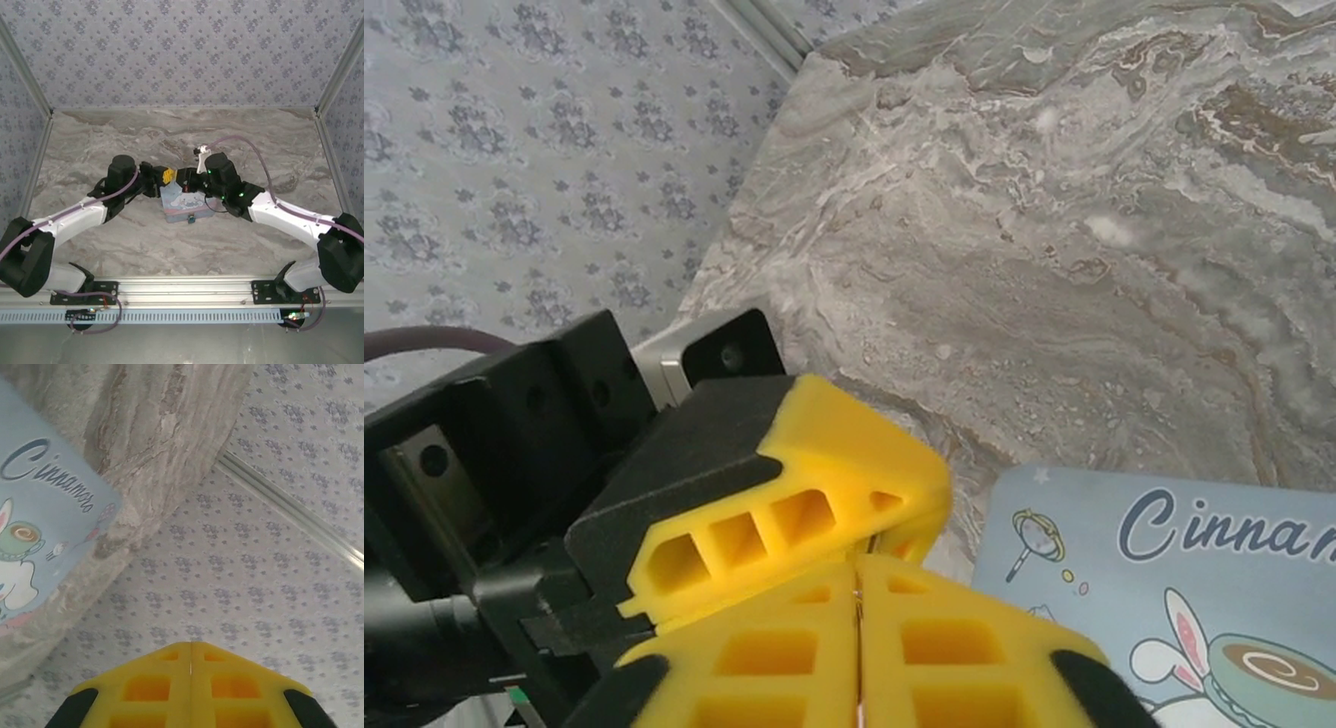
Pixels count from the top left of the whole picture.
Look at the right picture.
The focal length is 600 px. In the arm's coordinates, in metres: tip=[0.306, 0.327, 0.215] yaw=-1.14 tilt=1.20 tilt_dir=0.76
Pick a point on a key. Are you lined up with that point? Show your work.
Key: at (856, 646)
Where the gripper would land if lowered vertically: (1192, 698)
Error right in the picture ≈ 0.014 m (measured in the arm's xy plane; from this camera angle, the point appears left of the landing spot)
Error up in the picture ≈ -0.013 m (measured in the arm's xy plane; from this camera angle, the point appears above the landing spot)
Picture right, in the arm's axes = (cos(yaw), sin(yaw)) = (cos(-1.14), sin(-1.14)) = (0.418, -0.909)
Picture up, in the arm's axes = (-sin(yaw), cos(yaw)) = (0.909, 0.418)
Move = error right * picture right + error up * picture up = 0.014 * (0.418, -0.909) + (-0.013) * (0.909, 0.418) = (-0.006, -0.018) m
Goal = tip + move = (0.306, 0.327) + (-0.006, -0.018) = (0.300, 0.309) m
Length of the move = sqrt((-0.006)^2 + (-0.018)^2) = 0.019 m
Lined up (within 0.02 m)? 0.019 < 0.02, so yes
